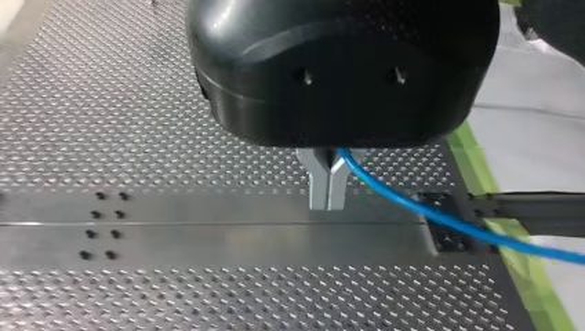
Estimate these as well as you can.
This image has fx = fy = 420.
Compute the depth of the point at x=24, y=228 in camera coordinates.
A. 532 mm B. 342 mm
A
Which has more distance from the camera: the point at x=113, y=53 or the point at x=291, y=244?
A. the point at x=113, y=53 B. the point at x=291, y=244
A
Pick the nearer of the point at x=14, y=301 and the point at x=217, y=160.
A. the point at x=14, y=301 B. the point at x=217, y=160
A
How far away does the point at x=469, y=290 sit from the point where this was shot?
A. 260 mm B. 1083 mm C. 2211 mm D. 530 mm
D
